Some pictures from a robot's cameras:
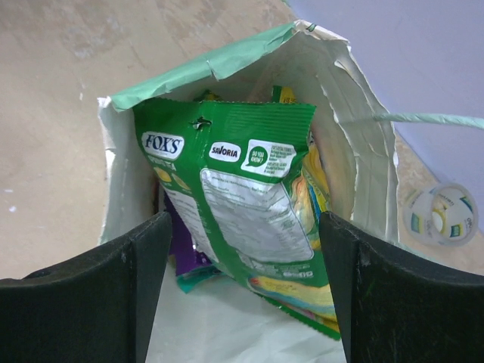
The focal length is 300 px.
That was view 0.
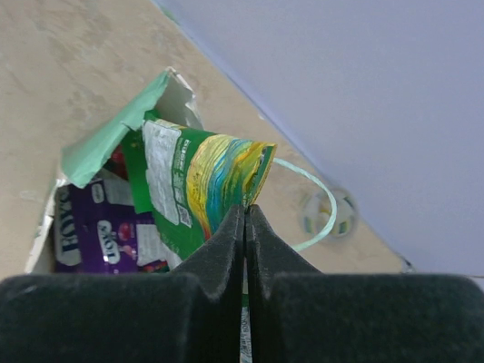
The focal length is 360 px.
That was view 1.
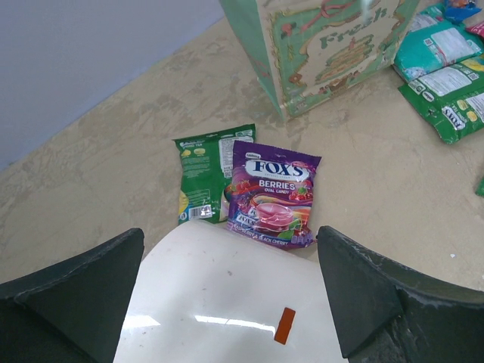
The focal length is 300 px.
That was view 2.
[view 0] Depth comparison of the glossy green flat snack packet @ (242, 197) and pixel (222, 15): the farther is pixel (222, 15).
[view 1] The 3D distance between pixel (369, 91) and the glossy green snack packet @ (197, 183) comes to 14.7 inches.
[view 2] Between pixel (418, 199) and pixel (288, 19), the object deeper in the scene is pixel (418, 199).
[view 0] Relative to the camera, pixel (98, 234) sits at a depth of 14.2 inches.
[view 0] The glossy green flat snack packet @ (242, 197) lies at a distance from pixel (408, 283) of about 3.7 inches.
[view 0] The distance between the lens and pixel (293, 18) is 18.2 inches.
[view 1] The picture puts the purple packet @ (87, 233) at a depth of 13.7 inches.
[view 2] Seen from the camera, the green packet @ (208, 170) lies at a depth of 18.4 inches.
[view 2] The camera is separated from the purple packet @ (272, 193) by 16.9 inches.
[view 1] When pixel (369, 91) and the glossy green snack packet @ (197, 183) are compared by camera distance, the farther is pixel (369, 91).
